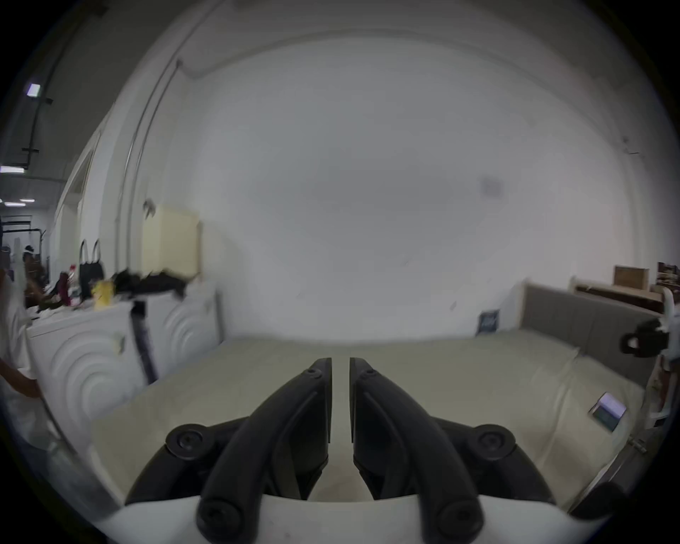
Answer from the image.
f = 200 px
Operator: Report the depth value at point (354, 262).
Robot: The range from the camera to point (354, 262) is 47.3 inches.
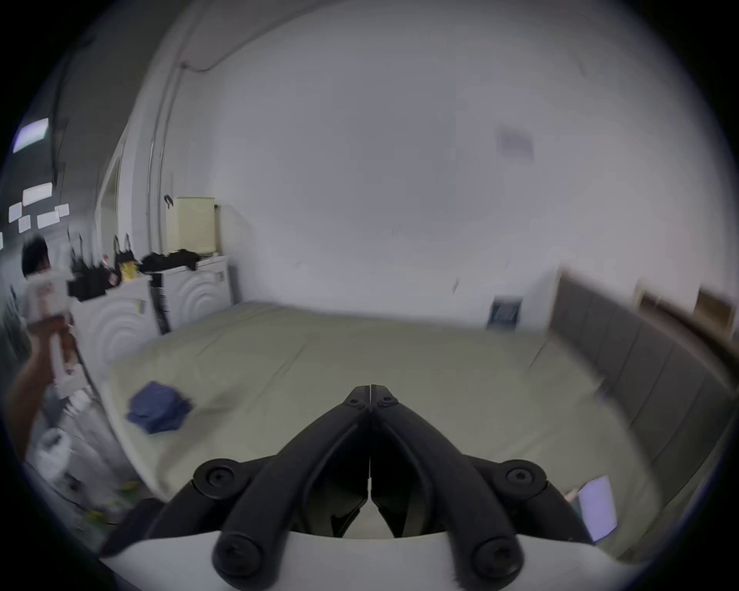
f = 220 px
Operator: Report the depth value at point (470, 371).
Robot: The range from the camera to point (470, 371) is 27.0 inches.
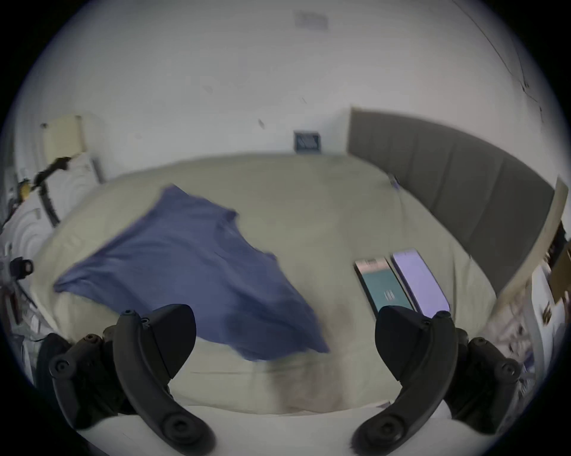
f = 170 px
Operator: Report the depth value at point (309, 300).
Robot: The range from the camera to point (309, 300) is 9.6 inches.
